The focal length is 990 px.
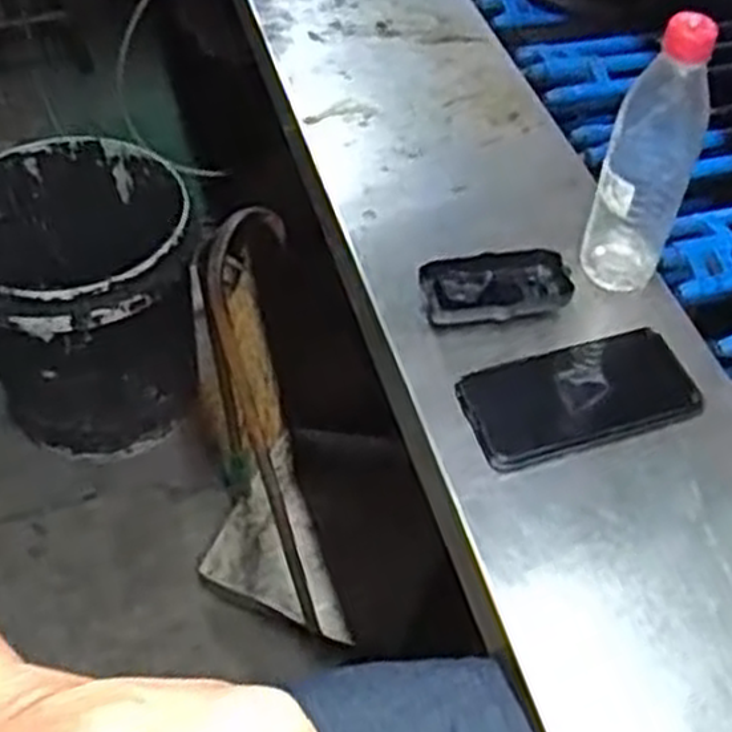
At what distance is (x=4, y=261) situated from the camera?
1.473 m

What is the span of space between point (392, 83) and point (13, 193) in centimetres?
70.6

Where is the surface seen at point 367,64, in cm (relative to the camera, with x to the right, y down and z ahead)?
(0.1, -29.5, 95.7)

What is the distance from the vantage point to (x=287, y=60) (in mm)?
945

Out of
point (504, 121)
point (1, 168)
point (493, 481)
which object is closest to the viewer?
point (493, 481)

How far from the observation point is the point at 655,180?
0.694 metres

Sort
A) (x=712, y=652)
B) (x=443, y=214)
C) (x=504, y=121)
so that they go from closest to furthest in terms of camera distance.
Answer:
(x=712, y=652) → (x=443, y=214) → (x=504, y=121)

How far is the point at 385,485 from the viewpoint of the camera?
4.633ft

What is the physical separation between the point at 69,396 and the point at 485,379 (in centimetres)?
85.2

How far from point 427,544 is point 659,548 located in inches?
29.54

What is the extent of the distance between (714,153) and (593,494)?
18.14 inches

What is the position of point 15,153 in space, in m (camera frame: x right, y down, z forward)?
(-0.473, -0.290, 1.377)

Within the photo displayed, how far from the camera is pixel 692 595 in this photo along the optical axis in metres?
0.601

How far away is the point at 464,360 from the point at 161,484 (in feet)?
3.005

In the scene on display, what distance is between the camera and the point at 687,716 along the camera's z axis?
0.554 meters

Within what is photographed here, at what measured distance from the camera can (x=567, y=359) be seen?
83.5 cm

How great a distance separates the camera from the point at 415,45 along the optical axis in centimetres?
98.4

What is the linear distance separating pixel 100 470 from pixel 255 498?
0.877 ft

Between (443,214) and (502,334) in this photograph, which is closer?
(502,334)

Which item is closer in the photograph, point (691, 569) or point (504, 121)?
point (691, 569)

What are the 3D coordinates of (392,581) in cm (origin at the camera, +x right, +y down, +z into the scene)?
(3.8, 28.6, 135.8)

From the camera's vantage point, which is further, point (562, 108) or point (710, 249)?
point (562, 108)

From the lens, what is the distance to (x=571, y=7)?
110.6 cm
